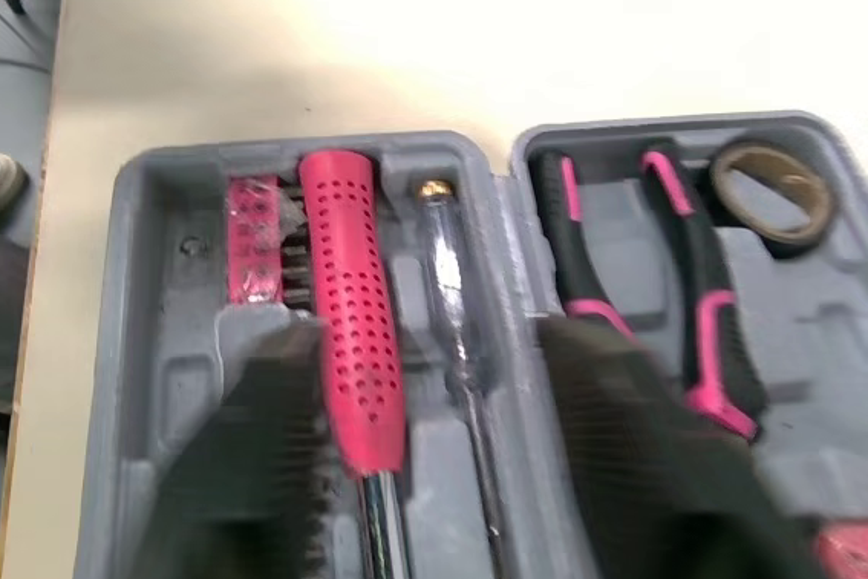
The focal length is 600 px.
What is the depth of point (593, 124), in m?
0.21
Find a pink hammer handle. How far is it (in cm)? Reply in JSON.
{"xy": [363, 366], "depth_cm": 16.8}
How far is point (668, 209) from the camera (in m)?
0.20
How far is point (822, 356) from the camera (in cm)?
18.2
